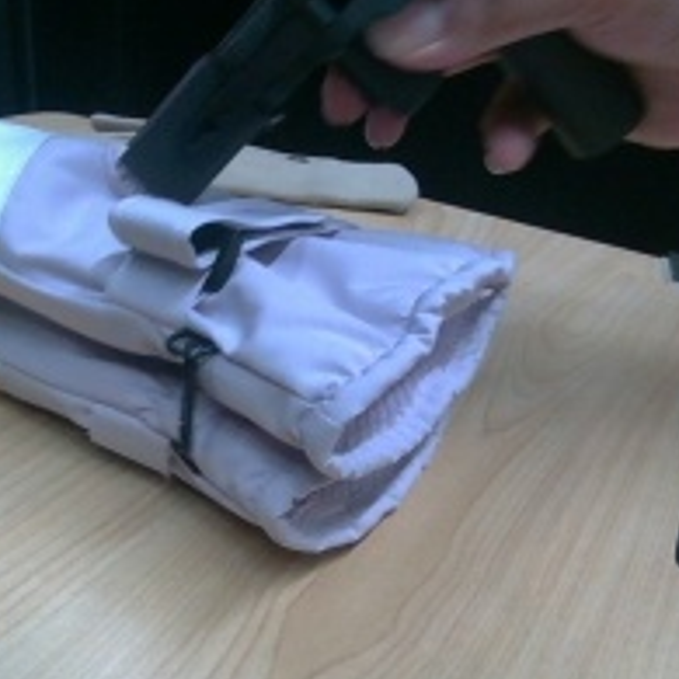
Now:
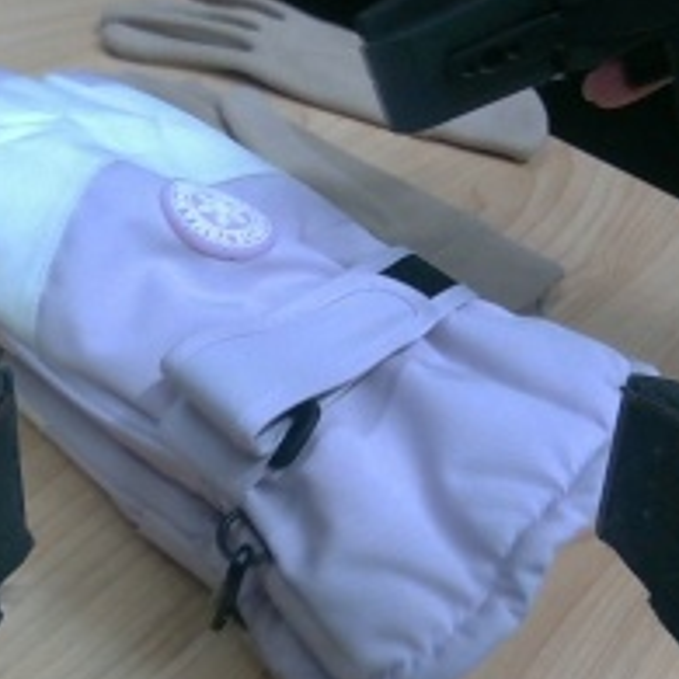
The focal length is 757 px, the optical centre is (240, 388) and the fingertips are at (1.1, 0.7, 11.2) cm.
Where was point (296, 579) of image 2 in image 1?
[237, 352]
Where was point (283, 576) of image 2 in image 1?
[227, 356]
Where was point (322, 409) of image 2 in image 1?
[242, 248]
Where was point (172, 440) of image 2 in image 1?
[118, 296]
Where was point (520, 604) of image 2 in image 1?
[426, 336]
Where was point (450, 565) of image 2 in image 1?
[364, 327]
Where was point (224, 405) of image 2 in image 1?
[161, 225]
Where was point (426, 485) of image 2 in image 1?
[335, 294]
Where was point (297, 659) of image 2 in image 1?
[248, 459]
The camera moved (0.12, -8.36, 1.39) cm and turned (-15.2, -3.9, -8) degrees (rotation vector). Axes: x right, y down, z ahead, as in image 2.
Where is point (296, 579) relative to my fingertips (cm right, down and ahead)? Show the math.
In image 1: (237, 352)
Lens distortion: small
Corrected for the turn = (237, 352) rotated by (15.2, 3.9, 8) degrees = (310, 147)
Shift in y = 147 - 579 = -432 px
Pixels from centre = 147 - 388 = -241 px
Depth = (focal length * move down - pixels from centre * move ahead) / shift = (757 * (-8.36) - (-241) * 1.39) / (-432) = (-6328.52 - (-334.99)) / (-432) = -5993.53 / (-432) = 13.9 cm
Right of the camera = (x - centre x) * depth / focal length = (296 - 240) * 13.9 / 757 = 1.0 cm
Down from the camera = (y - centre y) * depth / focal length = (579 - 388) * 13.9 / 757 = 3.5 cm
From the fingertips = (right, down, depth) - fingertips = (1.0, 3.5, 13.9) - (1.1, 0.7, 11.2) = (-0.1, 2.8, 2.7) cm
Between the fingers? no
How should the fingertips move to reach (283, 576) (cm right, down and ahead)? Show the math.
In image 1: (227, 356)
Lens distortion: small
Corrected for the turn = (227, 356) rotated by (15.2, 3.9, 8) degrees = (299, 150)
Shift in y = 150 - 576 = -426 px
Pixels from centre = 150 - 388 = -238 px
Depth = (focal length * move down - pixels from centre * move ahead) / shift = (757 * (-8.36) - (-238) * 1.39) / (-426) = (-6328.52 - (-330.82)) / (-426) = -5997.7 / (-426) = 14.1 cm
Right of the camera = (x - centre x) * depth / focal length = (283 - 240) * 14.1 / 757 = 0.8 cm
Down from the camera = (y - centre y) * depth / focal length = (576 - 388) * 14.1 / 757 = 3.5 cm
From the fingertips = (right, down, depth) - fingertips = (0.8, 3.5, 14.1) - (1.1, 0.7, 11.2) = (-0.3, 2.8, 2.9) cm
Between the fingers? no
